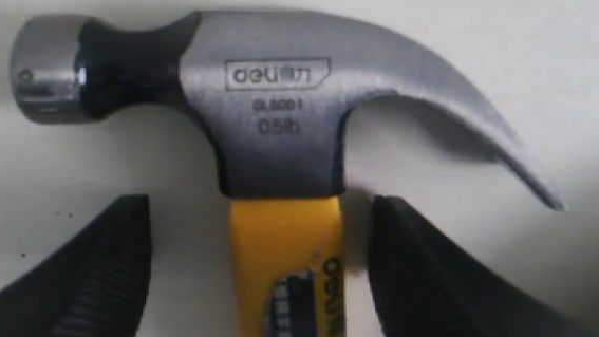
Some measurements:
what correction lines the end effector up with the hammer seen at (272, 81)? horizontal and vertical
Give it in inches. Right by 0.0 inches / up by 1.6 inches
